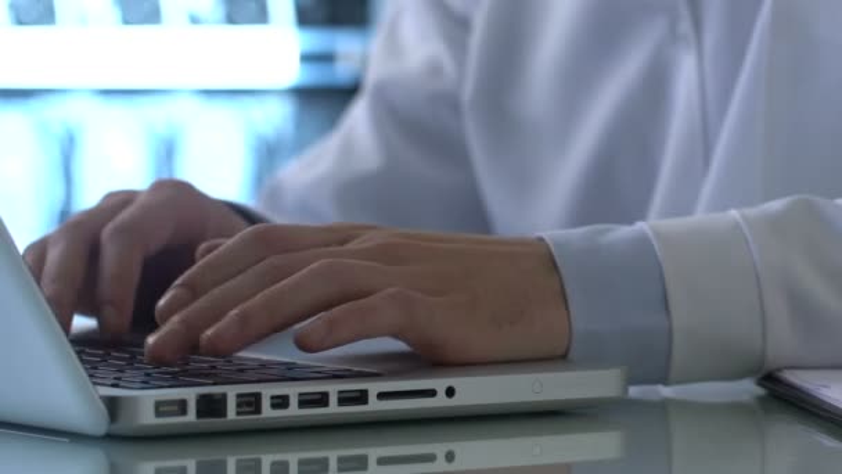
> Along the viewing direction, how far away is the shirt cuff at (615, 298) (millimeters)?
993 mm
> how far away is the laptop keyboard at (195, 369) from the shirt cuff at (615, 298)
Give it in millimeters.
209 mm
